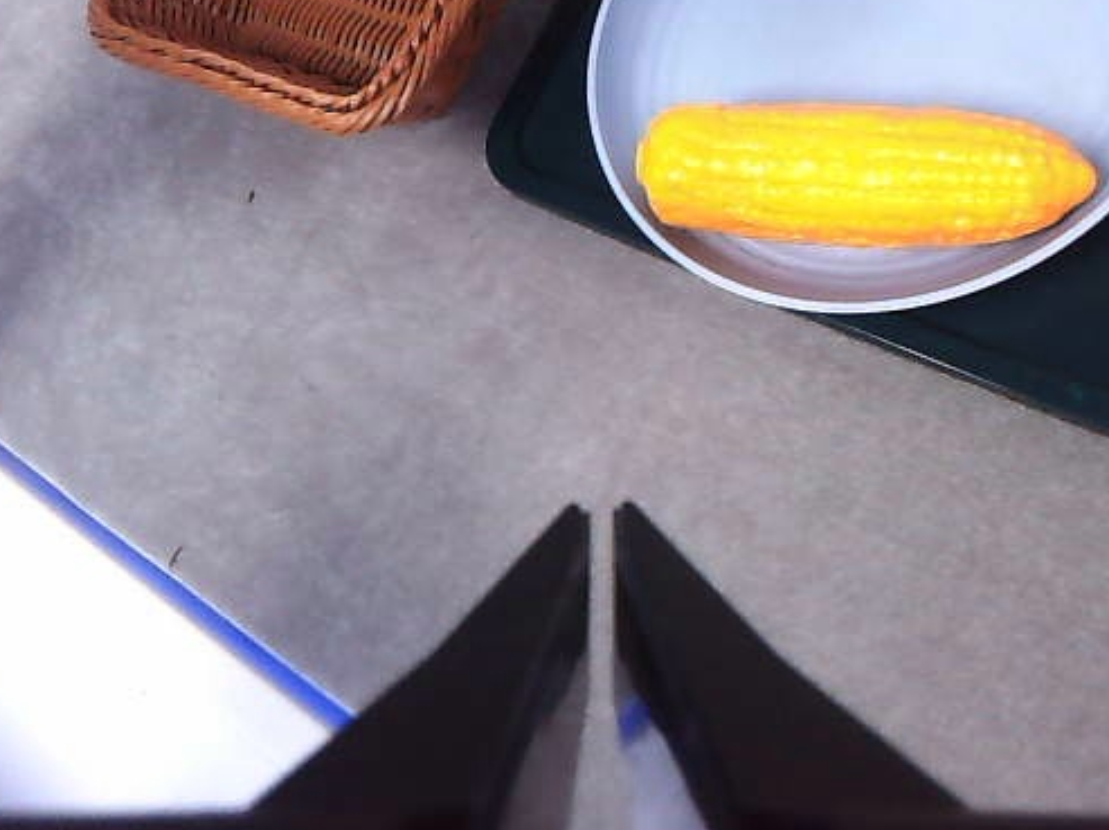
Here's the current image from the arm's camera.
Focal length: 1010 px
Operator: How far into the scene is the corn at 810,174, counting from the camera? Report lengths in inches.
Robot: Around 12.0 inches.
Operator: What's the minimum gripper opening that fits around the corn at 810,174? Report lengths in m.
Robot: My estimate is 0.043 meters.
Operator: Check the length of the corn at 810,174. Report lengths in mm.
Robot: It's about 133 millimeters long.
